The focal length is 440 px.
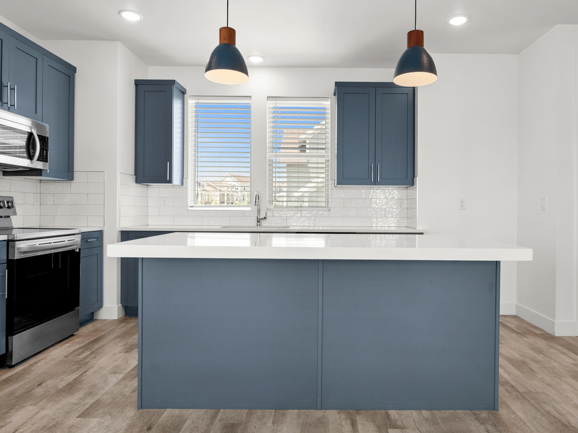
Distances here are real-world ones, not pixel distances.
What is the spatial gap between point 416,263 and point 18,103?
11.2ft

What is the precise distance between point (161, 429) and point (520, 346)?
9.33ft

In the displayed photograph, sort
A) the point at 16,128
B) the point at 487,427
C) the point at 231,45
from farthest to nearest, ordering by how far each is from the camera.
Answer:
the point at 16,128, the point at 231,45, the point at 487,427

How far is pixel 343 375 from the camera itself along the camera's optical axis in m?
2.40

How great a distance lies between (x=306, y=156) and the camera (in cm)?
521

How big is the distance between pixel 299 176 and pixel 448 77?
6.53 ft

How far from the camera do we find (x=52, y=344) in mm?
3658

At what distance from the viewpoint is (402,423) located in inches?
88.8

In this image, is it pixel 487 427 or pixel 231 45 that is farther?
pixel 231 45

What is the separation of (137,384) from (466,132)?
12.9 feet

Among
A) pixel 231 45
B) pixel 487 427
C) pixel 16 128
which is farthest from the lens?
pixel 16 128

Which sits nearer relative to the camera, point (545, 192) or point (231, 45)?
point (231, 45)

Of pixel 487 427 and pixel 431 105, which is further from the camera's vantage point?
pixel 431 105

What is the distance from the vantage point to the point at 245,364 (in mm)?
2432

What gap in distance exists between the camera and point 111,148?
14.9 feet

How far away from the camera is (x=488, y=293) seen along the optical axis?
2.34 metres

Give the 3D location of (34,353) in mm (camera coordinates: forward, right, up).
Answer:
(3436, -1883, -1020)

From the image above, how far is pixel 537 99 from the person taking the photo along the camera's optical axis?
4.17 metres

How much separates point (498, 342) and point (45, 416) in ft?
8.00

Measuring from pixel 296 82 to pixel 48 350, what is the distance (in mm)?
3656

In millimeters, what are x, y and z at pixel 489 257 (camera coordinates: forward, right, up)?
(2122, 1001, -201)

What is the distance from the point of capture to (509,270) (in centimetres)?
467

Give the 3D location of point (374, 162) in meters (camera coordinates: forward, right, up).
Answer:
(4.83, 0.97, 0.61)
